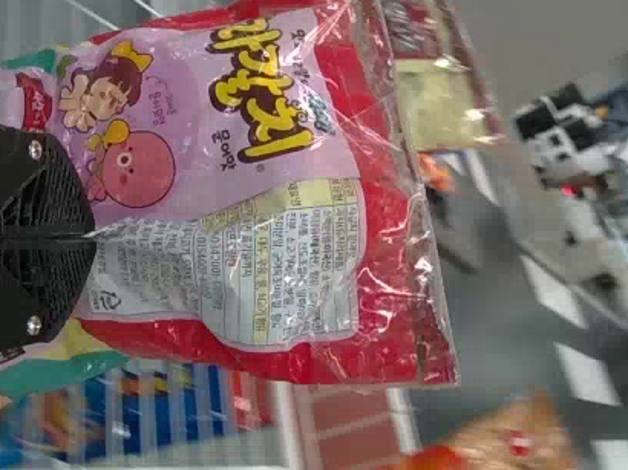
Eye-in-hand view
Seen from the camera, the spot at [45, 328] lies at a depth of 14.6 centimeters.
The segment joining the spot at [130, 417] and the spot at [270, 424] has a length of 9.8 centimeters.
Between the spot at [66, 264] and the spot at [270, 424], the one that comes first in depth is the spot at [66, 264].
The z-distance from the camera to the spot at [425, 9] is 45.3 centimeters.
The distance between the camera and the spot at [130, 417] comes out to 41.0 centimeters.
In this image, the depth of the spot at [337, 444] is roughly 41.0 centimeters.
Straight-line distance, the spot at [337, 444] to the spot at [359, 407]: 2.9 centimeters.
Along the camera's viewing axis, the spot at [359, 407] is 41.0 centimeters out.
